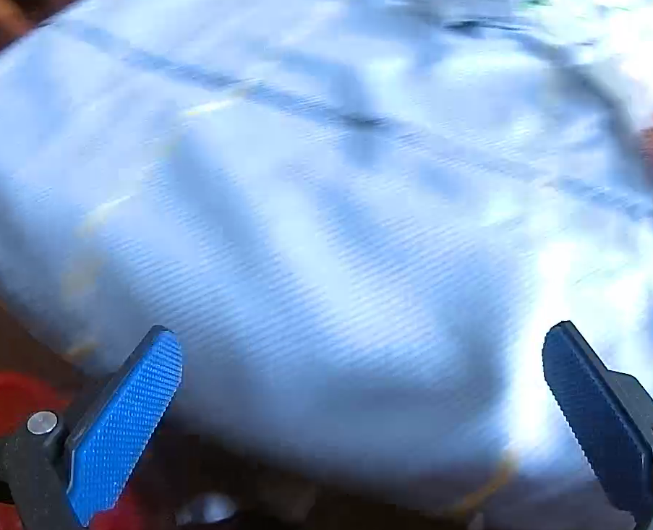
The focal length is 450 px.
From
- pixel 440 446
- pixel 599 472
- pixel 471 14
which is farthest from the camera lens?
pixel 471 14

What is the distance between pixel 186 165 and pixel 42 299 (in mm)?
83

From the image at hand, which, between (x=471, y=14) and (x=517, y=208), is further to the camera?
(x=471, y=14)

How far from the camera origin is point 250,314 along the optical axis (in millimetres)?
141

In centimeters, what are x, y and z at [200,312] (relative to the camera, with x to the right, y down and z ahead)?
(-4.1, 1.6, 14.0)

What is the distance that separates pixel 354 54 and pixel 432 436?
20.8 centimetres

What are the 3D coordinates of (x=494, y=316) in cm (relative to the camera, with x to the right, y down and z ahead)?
(5.7, 1.9, 14.4)

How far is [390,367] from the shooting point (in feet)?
0.44

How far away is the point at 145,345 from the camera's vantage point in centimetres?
10.1

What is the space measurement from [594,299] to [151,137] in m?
0.20

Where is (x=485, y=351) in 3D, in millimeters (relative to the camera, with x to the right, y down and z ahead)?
(51, 29, 137)

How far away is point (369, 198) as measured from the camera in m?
0.17

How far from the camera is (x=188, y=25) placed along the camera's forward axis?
24.7 cm

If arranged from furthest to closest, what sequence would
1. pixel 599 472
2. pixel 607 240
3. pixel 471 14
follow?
pixel 471 14 → pixel 607 240 → pixel 599 472

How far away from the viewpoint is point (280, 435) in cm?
13.1

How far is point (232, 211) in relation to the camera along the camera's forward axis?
162 millimetres

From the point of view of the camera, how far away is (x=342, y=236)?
15.9 cm

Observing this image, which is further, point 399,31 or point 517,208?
point 399,31

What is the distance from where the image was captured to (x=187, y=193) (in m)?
0.17

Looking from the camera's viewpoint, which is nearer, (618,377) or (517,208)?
(618,377)

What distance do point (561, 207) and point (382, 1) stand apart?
21.0cm

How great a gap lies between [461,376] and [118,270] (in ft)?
0.39

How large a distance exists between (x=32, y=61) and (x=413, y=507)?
305 mm
